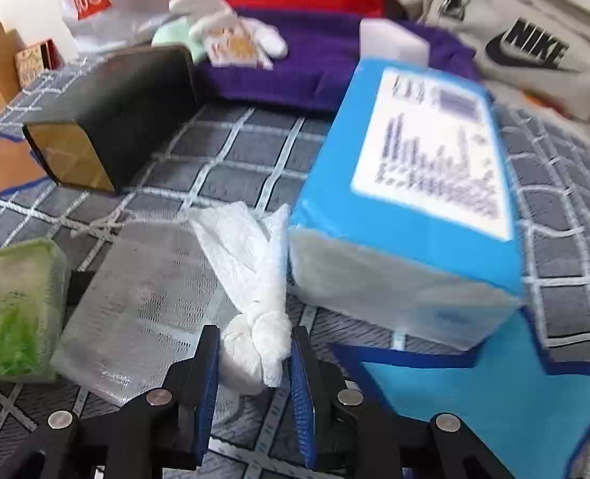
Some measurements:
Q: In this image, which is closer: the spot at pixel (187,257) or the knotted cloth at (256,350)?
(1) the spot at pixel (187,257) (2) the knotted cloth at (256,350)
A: 2
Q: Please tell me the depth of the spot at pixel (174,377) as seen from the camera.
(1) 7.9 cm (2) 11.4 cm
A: 1
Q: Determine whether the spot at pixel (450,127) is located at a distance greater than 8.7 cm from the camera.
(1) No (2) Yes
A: 2
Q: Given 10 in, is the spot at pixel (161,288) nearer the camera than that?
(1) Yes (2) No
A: 1
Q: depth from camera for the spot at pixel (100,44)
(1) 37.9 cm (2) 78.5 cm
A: 1
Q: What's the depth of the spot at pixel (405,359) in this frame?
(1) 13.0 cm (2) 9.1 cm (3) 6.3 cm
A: 1
